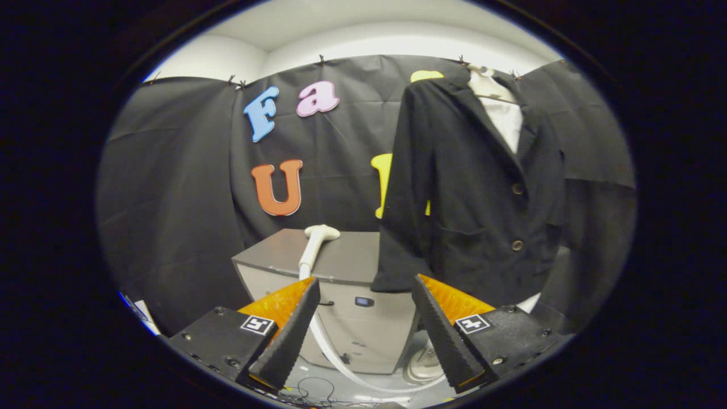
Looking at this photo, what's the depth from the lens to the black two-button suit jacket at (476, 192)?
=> approx. 11.1 in
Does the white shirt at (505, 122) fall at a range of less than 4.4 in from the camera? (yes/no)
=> no
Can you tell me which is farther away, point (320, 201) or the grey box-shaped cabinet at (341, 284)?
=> point (320, 201)
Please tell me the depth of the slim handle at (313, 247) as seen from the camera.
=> approx. 17.8 in
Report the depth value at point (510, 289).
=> approx. 10.8 in
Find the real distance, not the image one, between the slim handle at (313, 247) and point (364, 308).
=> approx. 8.6 in
